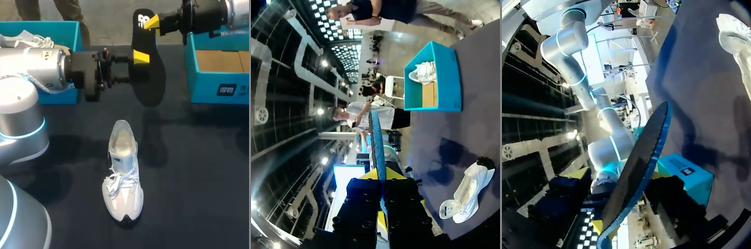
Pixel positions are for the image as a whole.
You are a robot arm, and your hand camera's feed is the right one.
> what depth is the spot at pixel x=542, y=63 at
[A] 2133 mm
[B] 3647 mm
B
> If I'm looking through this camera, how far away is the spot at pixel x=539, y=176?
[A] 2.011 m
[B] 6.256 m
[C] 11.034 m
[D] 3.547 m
D
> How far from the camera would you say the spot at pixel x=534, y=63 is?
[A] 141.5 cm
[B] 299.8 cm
B
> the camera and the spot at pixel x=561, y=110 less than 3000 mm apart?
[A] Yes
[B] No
B
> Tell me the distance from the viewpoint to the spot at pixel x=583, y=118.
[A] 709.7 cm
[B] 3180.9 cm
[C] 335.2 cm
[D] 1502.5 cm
A
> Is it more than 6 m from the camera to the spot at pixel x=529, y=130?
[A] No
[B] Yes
A
